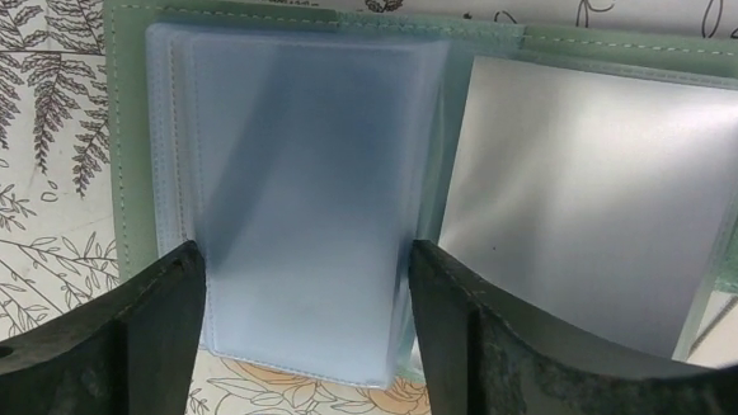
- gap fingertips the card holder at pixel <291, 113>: 4 cm
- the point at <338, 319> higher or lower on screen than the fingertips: lower
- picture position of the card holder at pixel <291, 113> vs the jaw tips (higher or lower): higher
